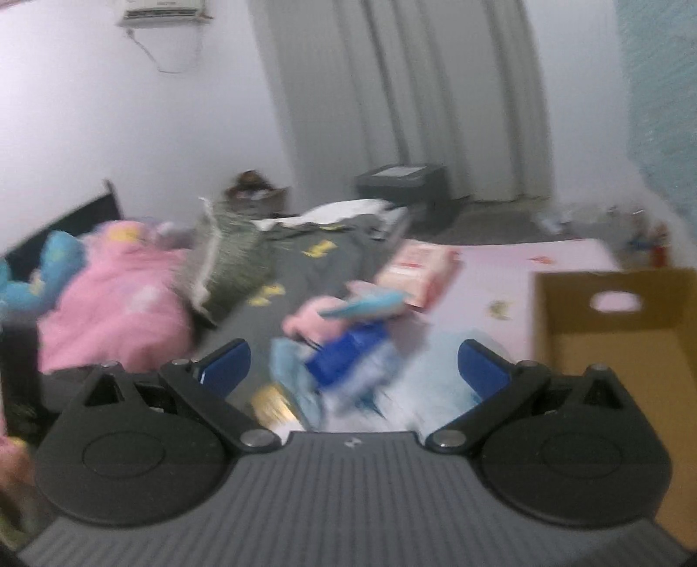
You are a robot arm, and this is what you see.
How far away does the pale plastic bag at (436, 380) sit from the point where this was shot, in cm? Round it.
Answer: It's 32cm away.
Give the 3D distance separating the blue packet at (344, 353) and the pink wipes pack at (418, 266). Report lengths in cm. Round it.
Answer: About 28cm.
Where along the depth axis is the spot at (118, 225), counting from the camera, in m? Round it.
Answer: The spot at (118, 225) sits about 1.02m away.
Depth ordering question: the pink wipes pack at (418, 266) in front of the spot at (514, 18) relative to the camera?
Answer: yes
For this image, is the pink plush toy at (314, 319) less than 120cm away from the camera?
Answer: yes
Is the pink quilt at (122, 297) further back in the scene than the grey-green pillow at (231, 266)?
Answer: no
